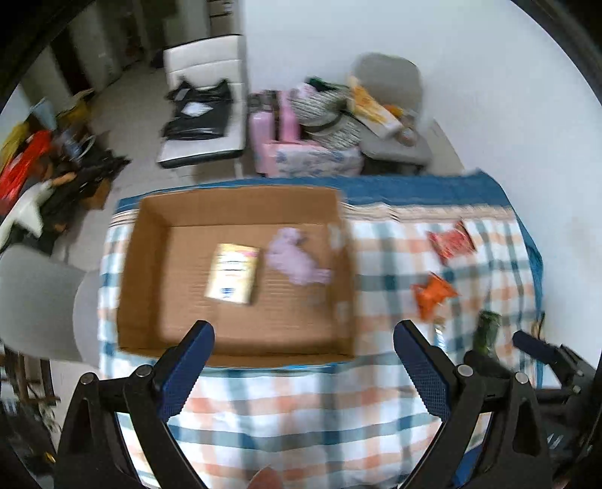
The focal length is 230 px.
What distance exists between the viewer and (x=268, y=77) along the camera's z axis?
3.056 feet

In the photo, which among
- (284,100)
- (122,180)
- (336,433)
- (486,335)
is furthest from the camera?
(122,180)

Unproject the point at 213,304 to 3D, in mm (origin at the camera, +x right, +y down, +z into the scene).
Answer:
(-151, 83, 363)

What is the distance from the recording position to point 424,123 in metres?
1.003

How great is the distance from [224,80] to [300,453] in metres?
1.370

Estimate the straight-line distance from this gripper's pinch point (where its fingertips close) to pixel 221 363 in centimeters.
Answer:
18.9

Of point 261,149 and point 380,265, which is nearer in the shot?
point 380,265

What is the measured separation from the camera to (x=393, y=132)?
94.8 centimetres

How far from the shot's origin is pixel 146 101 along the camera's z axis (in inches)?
66.43

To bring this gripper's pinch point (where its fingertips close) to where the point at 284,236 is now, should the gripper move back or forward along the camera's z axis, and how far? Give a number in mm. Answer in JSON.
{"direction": "forward", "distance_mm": 236}

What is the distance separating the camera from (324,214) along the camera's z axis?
15.99 inches

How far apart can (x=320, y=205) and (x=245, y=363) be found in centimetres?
27.1

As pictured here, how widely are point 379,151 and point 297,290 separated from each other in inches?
34.26

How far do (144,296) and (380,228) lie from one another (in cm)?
45.5

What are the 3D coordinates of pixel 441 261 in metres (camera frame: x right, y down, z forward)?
(0.296, 0.014, 0.429)

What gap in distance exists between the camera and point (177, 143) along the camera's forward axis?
0.881m

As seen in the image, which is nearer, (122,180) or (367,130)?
(367,130)

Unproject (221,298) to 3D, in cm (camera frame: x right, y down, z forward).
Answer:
(-12.5, 6.6, 33.2)

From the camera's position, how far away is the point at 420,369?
0.080 m

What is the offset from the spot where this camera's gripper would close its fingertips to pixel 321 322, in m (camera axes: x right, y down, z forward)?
(0.031, 0.077, 0.236)

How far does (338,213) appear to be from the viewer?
0.354 meters

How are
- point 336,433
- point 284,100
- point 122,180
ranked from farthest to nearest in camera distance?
point 122,180 → point 284,100 → point 336,433

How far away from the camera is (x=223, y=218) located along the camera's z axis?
399mm

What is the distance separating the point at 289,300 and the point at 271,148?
840 mm

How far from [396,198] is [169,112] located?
2220mm

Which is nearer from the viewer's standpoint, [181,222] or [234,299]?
[234,299]

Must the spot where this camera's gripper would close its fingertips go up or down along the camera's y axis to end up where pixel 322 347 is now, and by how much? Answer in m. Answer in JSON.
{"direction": "down", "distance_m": 0.114}
